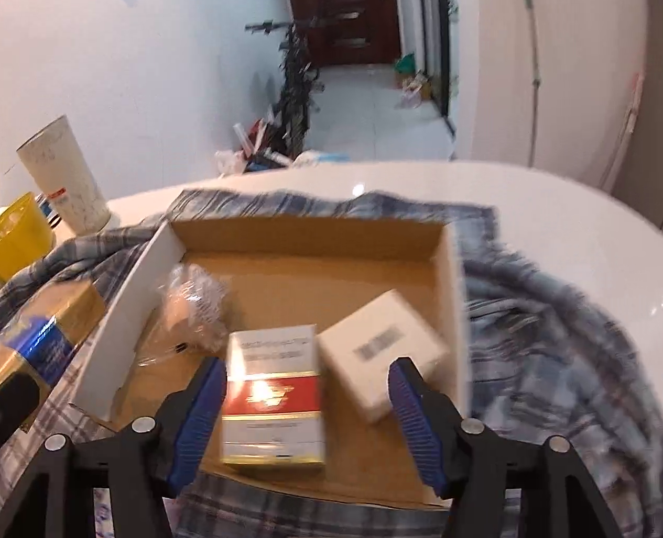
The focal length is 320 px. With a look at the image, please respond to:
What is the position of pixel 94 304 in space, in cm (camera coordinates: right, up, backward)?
(-12.3, -1.8, -13.4)

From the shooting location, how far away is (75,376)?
210 millimetres

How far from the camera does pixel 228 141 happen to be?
167.2cm

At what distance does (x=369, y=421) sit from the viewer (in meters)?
0.171

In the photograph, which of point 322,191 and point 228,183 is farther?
point 228,183

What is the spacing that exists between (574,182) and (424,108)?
2.352 meters

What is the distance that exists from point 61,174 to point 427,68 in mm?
2893

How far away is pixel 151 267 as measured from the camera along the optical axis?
0.242 meters

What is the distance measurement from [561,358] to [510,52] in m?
1.320

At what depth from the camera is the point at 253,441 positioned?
153mm

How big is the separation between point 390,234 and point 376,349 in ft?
0.335

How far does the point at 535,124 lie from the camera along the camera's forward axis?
3.590 ft

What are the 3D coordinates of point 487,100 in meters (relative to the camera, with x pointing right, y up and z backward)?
(0.667, 0.705, -1.107)

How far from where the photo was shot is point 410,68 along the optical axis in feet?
8.330

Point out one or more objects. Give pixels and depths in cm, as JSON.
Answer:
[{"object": "cardboard box", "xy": [452, 306], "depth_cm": 18.4}, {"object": "crumpled plastic bag", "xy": [196, 306], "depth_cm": 18.7}, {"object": "white carton", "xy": [380, 352], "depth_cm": 16.0}]

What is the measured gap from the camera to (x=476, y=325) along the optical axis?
20.9 centimetres

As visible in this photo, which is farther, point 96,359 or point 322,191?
point 322,191

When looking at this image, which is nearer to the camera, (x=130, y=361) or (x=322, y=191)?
(x=130, y=361)
